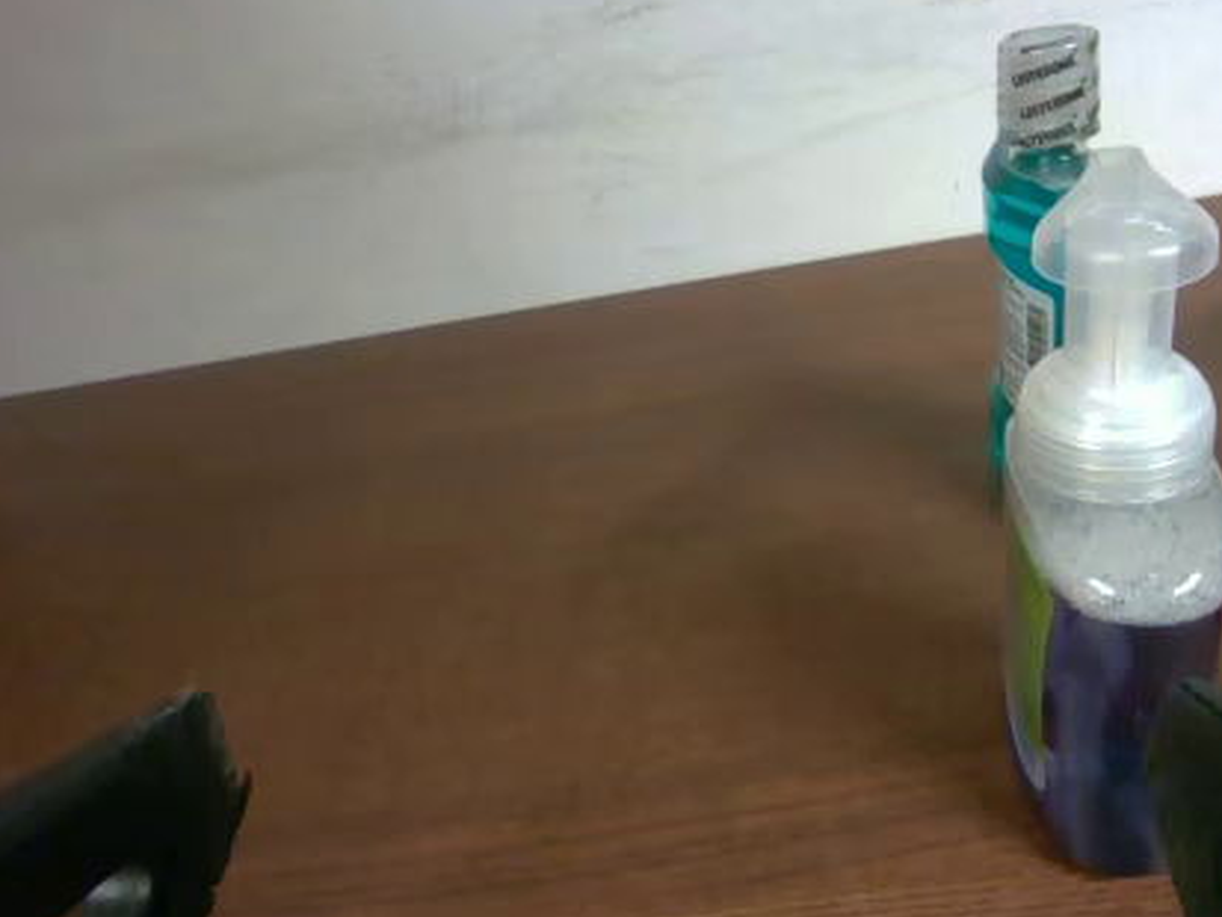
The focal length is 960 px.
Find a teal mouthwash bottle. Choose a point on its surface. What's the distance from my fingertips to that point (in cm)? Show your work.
Where the fingertips would meet: pixel (691, 738), depth ≈ 9.5 cm
Teal mouthwash bottle: pixel (1048, 54), depth ≈ 31.0 cm
Forward = object depth − fingertip depth = 31.0 − 9.5 = 21.5 cm
Right of the fingertips ≈ 11.4 cm
Down from the fingertips ≈ -14.5 cm
Total distance = √(forward² + right² + down²) = √(21.5² + 11.4² + (-14.5)²) = 28.3 cm
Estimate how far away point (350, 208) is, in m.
0.613
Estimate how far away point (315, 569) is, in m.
0.411
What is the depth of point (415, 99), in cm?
57.9
